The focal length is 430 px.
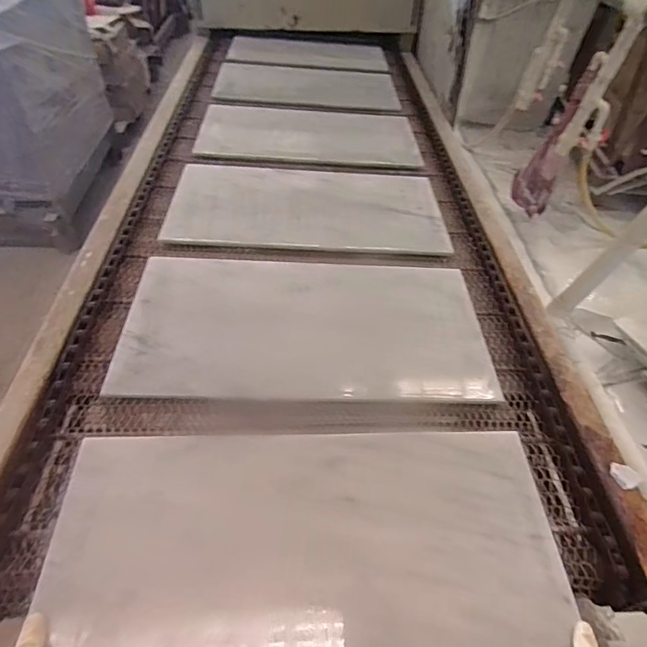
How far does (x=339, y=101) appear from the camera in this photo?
135.9cm

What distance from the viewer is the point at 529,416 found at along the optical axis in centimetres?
67.1

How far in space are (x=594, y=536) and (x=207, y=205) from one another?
0.874 meters

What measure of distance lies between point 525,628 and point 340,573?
213mm

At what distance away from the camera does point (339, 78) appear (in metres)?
1.428

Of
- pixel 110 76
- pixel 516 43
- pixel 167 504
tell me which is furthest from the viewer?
pixel 516 43

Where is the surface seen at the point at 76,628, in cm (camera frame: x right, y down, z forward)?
(-26.0, 32.2, 45.8)

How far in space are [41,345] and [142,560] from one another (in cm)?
37.1

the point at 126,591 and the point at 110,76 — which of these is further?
the point at 110,76

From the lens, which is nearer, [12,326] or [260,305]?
[260,305]

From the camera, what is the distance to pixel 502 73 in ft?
7.956

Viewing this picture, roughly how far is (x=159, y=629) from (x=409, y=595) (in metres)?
0.284

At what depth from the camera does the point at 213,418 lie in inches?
25.21

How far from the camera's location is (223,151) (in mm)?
1101

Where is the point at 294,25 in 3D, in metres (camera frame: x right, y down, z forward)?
(-0.107, -1.090, 1.585)

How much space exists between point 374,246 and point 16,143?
52.82 inches

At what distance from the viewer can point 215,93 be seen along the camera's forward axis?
1301 mm

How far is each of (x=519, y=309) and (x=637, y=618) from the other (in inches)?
32.09

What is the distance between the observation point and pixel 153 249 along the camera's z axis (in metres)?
0.837

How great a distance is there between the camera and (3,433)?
586 mm

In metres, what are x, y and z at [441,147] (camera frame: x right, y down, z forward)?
(0.324, -0.484, 1.193)

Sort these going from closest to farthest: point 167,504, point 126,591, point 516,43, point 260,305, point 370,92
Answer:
point 126,591
point 167,504
point 260,305
point 370,92
point 516,43

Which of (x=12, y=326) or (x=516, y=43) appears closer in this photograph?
(x=12, y=326)
